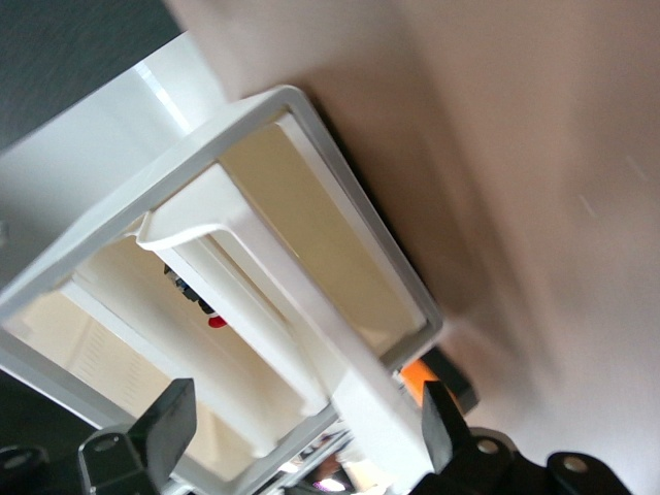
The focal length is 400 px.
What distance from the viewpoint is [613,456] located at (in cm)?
25.4

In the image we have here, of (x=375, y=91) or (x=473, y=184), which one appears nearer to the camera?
(x=473, y=184)

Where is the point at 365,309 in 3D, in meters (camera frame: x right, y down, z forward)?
(0.033, 0.060, 0.412)

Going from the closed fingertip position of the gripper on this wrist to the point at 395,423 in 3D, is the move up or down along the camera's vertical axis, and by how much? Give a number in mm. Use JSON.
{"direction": "down", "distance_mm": 53}

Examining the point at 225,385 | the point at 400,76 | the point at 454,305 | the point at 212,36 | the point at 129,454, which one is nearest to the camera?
the point at 129,454

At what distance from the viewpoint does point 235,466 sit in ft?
1.395

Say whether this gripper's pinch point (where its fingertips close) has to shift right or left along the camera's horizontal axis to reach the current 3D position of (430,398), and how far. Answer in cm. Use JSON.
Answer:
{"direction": "right", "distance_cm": 4.4}

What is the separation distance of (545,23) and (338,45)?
0.134 m

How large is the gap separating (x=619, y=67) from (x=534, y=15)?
2.6 centimetres

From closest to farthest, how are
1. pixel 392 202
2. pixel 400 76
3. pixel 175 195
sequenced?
pixel 400 76 < pixel 175 195 < pixel 392 202

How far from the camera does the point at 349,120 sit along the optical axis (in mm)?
274

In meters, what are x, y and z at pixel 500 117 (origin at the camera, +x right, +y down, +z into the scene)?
(0.060, -0.048, 0.142)

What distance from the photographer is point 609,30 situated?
0.299ft

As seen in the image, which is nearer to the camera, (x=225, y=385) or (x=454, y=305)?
(x=454, y=305)

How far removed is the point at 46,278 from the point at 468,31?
303mm

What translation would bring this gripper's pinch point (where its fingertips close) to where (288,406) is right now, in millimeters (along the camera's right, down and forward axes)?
(-39, 107, 271)

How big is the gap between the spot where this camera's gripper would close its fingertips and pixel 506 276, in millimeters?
130

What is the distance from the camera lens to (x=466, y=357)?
17.12 inches

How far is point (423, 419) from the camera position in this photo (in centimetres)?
15.0

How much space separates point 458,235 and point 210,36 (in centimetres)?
41.2

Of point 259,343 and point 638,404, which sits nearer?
point 638,404

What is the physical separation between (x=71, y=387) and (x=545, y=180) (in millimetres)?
356

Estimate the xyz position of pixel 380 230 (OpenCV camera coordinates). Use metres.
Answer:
(0.041, -0.019, 0.353)

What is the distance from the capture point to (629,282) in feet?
0.456

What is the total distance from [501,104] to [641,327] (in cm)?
9.9

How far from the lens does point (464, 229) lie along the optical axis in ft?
0.756

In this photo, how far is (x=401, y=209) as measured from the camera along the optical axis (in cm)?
30.5
